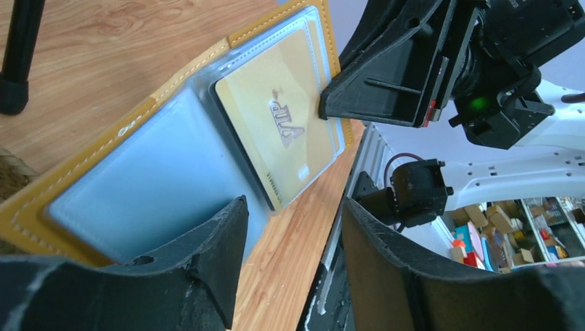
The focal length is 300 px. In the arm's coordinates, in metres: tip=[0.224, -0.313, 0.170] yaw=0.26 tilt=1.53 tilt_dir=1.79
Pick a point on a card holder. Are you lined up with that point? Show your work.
Card holder: at (24, 216)
Where the gripper would land if lowered straight down: (259, 221)
Gap right in the image ~ -0.093 m
Gap up in the image ~ -0.035 m
Image right, in the arm's axes = (cos(yaw), sin(yaw)) = (cos(0.26), sin(0.26)) = (0.966, 0.257)
Image up, in the arm's axes = (-sin(yaw), cos(yaw)) = (-0.257, 0.966)
Move = gap right * image right + gap up * image up = -0.093 * (0.966, 0.257) + (-0.035) * (-0.257, 0.966) = (-0.081, -0.058) m
New position = tip + move = (0.224, -0.313) + (-0.081, -0.058) = (0.143, -0.371) m
Distance to move = sqrt((-0.081)**2 + (-0.058)**2) = 0.100 m
Lined up (within 0.02 m)? 0.100 >= 0.02, so no
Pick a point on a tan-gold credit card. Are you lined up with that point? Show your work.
Tan-gold credit card: at (279, 127)
Where the gripper would land if lowered straight down: (259, 221)
Gap right in the image ~ -0.021 m, ignoring height (the point only appears right of the landing spot because of the viewpoint)
Gap up in the image ~ 0.031 m
Image right, in the arm's axes = (cos(yaw), sin(yaw)) = (cos(0.26), sin(0.26)) = (0.966, 0.257)
Image up, in the arm's axes = (-sin(yaw), cos(yaw)) = (-0.257, 0.966)
Move = gap right * image right + gap up * image up = -0.021 * (0.966, 0.257) + 0.031 * (-0.257, 0.966) = (-0.028, 0.025) m
New position = tip + move = (0.224, -0.313) + (-0.028, 0.025) = (0.196, -0.288) m
Distance to move = sqrt((-0.028)**2 + 0.025**2) = 0.038 m
Lined up (within 0.02 m)? 0.038 >= 0.02, so no
